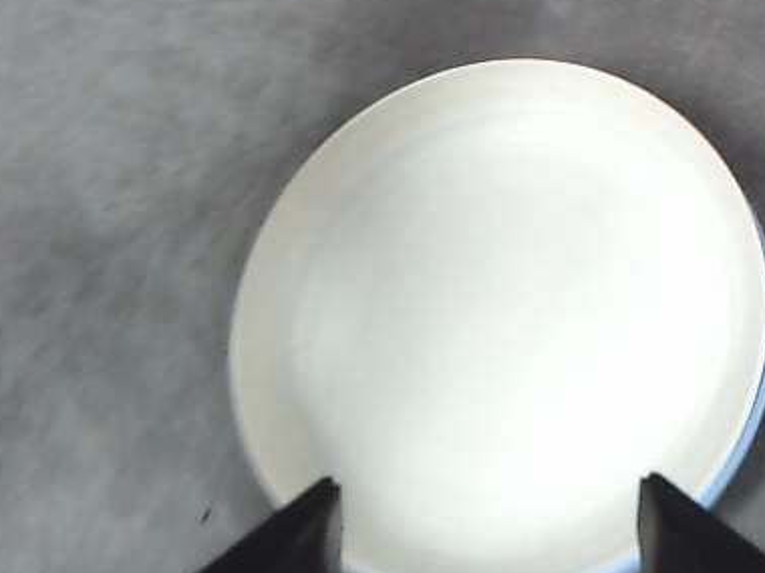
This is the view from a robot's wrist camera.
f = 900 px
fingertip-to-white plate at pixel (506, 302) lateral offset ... Right: 0.3 inches
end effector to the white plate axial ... 8.8 inches
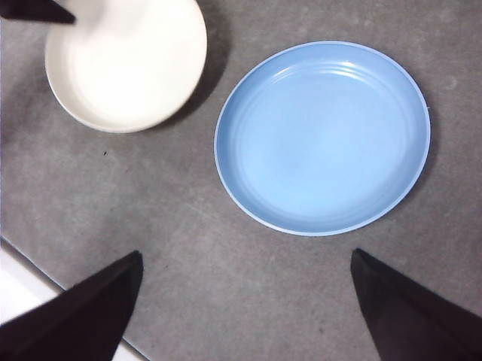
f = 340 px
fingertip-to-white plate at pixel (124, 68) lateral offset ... Left: 6.0 inches
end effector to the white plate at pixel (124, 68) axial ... 13.4 inches
